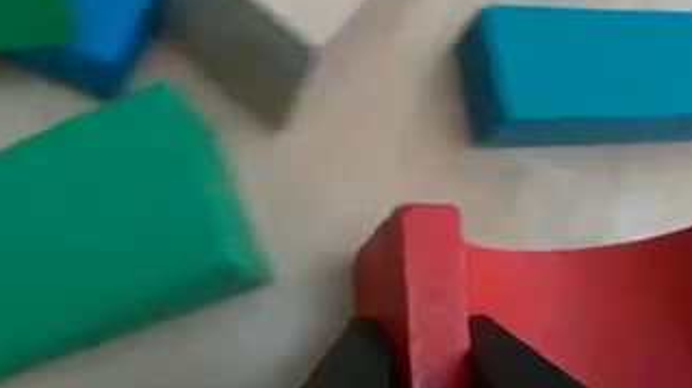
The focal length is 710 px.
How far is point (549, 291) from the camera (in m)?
0.121
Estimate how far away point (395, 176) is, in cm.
13.1
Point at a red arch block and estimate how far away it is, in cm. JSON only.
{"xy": [584, 317], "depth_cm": 11.9}
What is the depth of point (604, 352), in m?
0.117
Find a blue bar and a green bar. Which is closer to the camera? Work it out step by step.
Blue bar: at (630, 74), depth ≈ 13.7 cm
Green bar: at (22, 252), depth ≈ 9.9 cm
Compare the depths: 9.9 < 13.7
Answer: green bar
